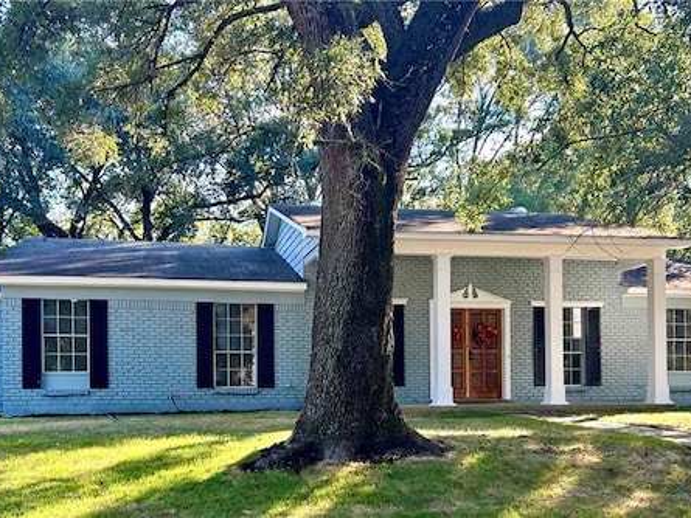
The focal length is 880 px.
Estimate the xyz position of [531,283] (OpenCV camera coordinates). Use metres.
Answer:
(3.87, 0.50, 18.43)

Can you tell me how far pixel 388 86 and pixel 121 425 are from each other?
22.2 feet

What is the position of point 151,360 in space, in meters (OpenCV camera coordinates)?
(-3.62, 1.90, 16.39)

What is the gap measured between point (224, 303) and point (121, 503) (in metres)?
9.28

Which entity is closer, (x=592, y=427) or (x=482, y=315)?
(x=592, y=427)

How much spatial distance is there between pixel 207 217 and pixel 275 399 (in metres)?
13.1

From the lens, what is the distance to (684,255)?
2737 centimetres

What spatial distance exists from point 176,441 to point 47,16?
5.88m

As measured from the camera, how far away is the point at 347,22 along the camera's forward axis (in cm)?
933

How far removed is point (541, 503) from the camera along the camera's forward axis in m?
8.18

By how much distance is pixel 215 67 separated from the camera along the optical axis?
1357cm

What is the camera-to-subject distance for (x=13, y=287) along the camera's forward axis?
1557cm

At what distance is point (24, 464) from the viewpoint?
30.7 ft

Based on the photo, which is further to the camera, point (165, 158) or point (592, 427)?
point (165, 158)

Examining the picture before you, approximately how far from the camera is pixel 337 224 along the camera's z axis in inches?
375

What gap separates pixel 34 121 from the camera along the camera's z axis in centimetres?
2560

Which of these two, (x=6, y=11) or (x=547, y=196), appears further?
(x=547, y=196)

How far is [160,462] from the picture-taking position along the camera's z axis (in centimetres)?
933

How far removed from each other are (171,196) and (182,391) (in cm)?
1250

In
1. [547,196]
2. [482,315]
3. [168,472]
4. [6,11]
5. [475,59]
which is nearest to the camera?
[168,472]

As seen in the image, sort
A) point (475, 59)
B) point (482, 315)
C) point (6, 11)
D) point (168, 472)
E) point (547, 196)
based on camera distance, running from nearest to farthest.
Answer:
point (168, 472), point (6, 11), point (475, 59), point (482, 315), point (547, 196)

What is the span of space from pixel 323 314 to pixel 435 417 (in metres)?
5.63

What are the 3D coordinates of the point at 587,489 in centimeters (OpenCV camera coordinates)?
(238, 227, 873)
